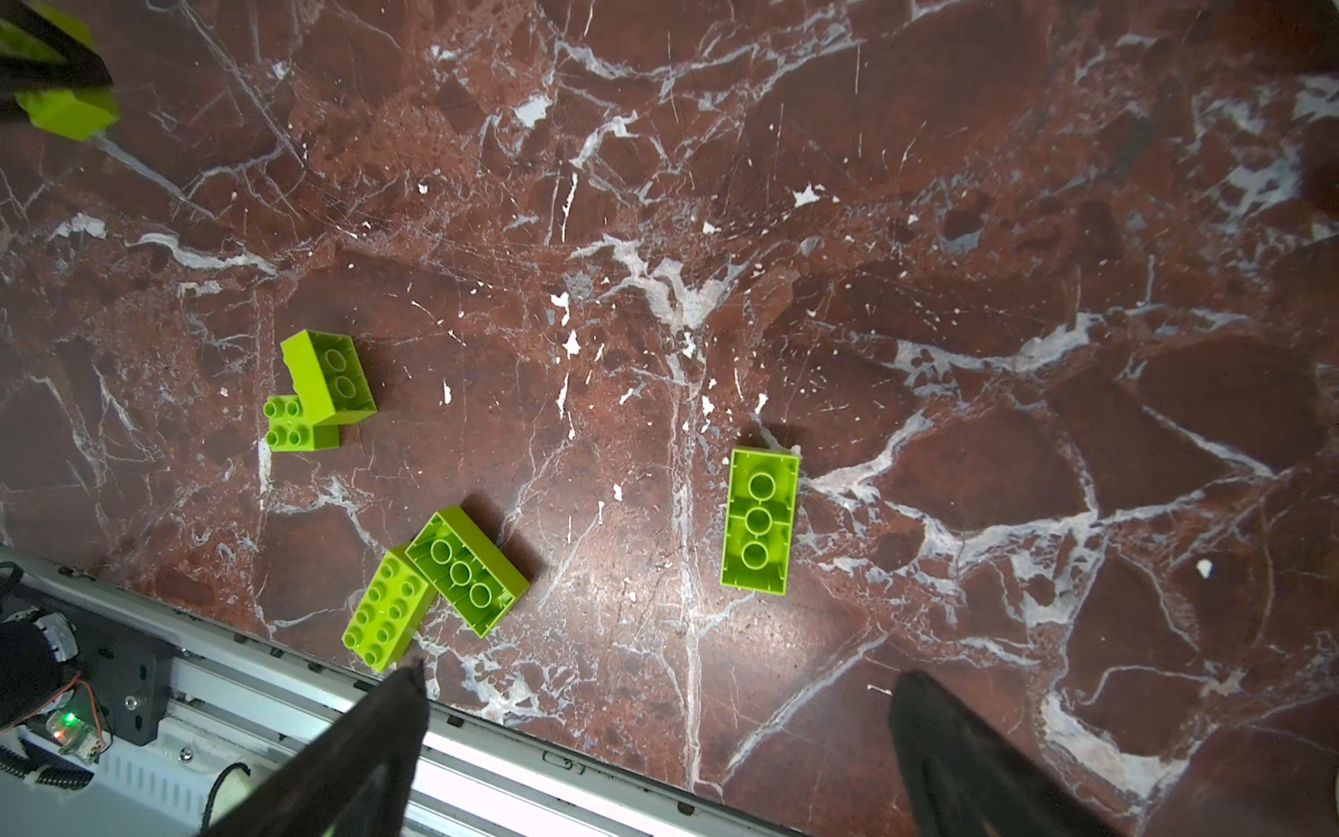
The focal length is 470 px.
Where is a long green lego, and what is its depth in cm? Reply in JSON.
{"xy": [764, 475], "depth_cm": 23.4}
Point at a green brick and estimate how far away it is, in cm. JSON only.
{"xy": [453, 553], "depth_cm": 26.5}
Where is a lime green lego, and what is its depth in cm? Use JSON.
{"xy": [397, 600], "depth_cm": 27.5}
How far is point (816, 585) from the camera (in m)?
0.247
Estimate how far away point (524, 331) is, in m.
0.272
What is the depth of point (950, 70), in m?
0.224
